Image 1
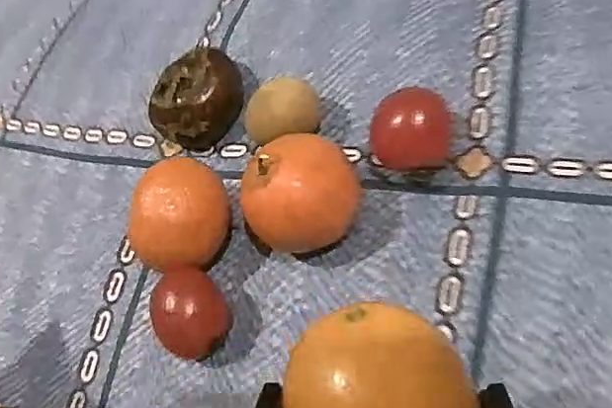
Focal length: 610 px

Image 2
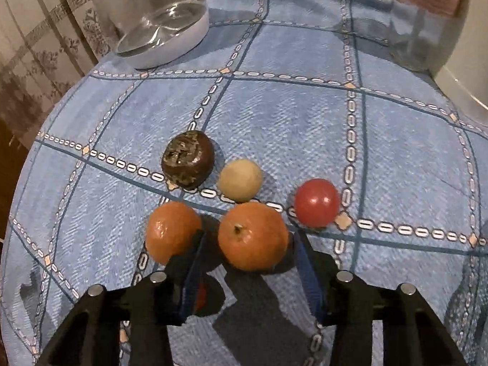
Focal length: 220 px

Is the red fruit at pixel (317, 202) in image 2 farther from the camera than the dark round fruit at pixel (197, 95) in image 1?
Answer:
no
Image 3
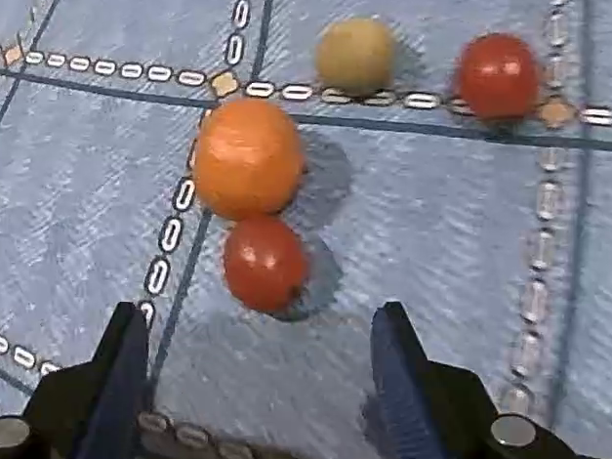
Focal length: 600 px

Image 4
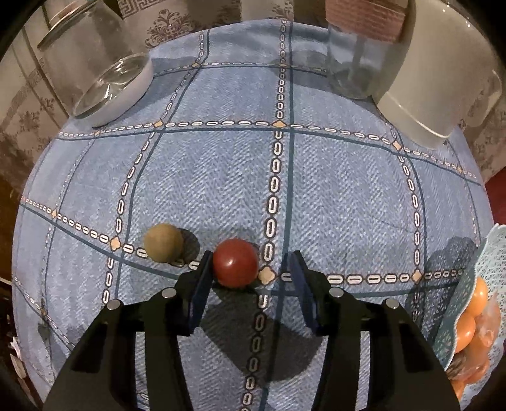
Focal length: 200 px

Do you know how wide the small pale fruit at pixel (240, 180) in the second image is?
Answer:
~27 mm
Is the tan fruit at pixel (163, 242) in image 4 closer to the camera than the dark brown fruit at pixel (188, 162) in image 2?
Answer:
yes
